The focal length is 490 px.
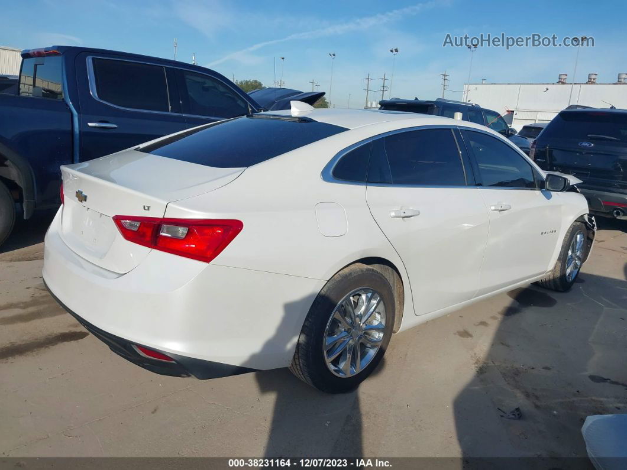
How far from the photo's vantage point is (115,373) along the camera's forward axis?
9.53ft

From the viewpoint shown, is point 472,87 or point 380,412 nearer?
point 380,412

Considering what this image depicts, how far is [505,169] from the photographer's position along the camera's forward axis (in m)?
3.88

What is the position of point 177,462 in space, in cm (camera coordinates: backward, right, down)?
(-227, -64, 106)

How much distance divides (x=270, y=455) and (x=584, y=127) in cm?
656

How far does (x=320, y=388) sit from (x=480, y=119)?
928 centimetres

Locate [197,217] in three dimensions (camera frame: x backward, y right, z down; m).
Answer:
(-2.11, -0.51, -0.08)

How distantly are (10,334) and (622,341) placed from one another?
4.50m

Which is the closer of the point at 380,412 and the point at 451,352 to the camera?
the point at 380,412

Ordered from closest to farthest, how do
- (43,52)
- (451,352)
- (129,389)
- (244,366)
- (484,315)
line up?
(244,366) < (129,389) < (451,352) < (484,315) < (43,52)

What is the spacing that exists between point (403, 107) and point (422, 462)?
317 inches

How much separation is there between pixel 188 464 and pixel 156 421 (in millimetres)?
370

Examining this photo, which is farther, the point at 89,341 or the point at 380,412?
the point at 89,341

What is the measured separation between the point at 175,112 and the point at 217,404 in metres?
3.74

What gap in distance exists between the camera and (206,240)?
2.13 m

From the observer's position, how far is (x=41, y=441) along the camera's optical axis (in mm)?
2318

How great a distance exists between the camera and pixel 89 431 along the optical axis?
2.41m

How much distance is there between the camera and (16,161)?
4.27m

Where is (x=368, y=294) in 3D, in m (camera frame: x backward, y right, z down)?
(-2.78, 0.32, 0.34)

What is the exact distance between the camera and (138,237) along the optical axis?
2.22 meters

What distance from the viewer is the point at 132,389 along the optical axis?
277 centimetres

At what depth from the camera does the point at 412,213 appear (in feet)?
9.57

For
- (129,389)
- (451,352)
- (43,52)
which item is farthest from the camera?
(43,52)
